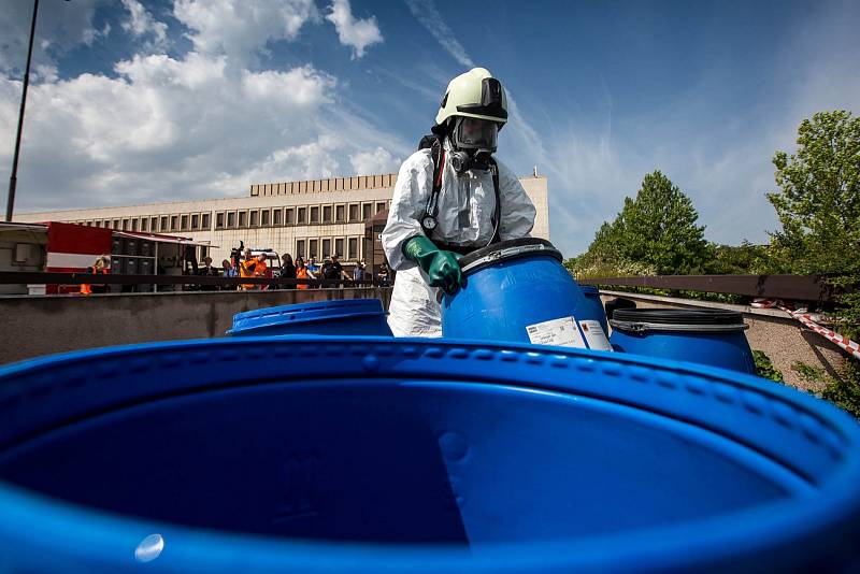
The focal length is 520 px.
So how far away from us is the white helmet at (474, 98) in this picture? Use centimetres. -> I'd estimate 197.4 cm.
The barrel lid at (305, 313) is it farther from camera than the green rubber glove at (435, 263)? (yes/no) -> Yes
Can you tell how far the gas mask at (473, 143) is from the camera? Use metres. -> 2.044 m, roughly.
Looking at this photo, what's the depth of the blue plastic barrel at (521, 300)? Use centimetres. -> It's 147.4 cm away.
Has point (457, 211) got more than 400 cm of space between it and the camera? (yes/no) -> No
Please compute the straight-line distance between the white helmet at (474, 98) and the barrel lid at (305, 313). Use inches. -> About 40.4 in, straight-line.
